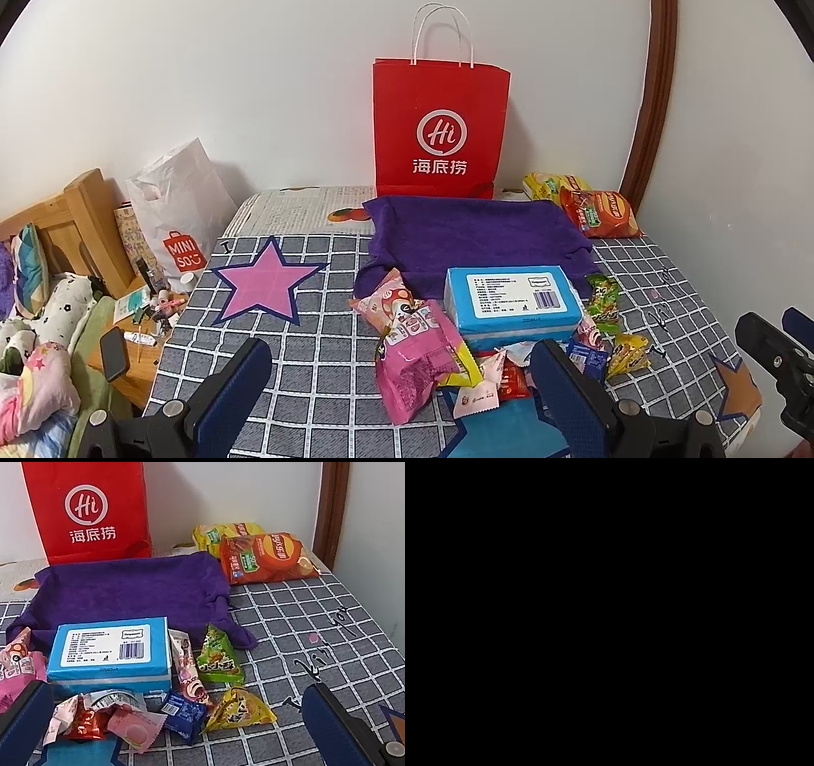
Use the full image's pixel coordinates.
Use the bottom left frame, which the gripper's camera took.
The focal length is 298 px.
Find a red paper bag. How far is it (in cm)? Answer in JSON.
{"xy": [88, 502], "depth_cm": 52.5}
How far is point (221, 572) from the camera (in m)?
0.53
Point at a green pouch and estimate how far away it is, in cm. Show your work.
Position in the image: (218, 662)
Opposite edges: (197, 666), (234, 651)
Apparent span = √((234 - 197)² + (666 - 651)²) = 40 px
Real span ≈ 5.0 cm
Distance = focal length × real span / apparent span = 298 × 5.0 / 40 = 37.2 cm
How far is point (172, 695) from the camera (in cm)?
35.4
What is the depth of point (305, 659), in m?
0.40
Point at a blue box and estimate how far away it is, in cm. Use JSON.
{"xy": [112, 652], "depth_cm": 35.6}
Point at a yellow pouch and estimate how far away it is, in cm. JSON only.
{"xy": [240, 710], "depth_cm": 30.1}
